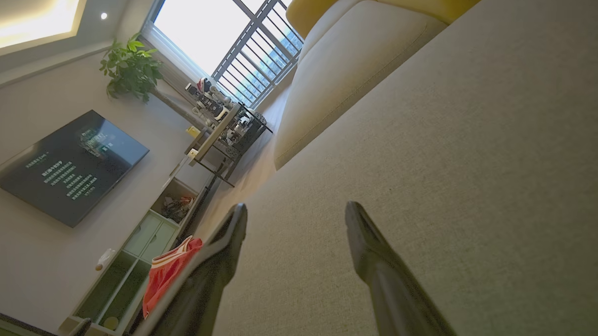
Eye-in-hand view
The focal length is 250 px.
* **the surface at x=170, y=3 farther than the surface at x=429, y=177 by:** 337 centimetres.
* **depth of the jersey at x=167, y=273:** 43 centimetres.
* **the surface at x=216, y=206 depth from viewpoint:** 247 centimetres.
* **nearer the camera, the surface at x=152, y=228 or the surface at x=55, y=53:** The surface at x=152, y=228.
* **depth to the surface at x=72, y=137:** 235 centimetres.
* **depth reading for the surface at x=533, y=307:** 11 centimetres.
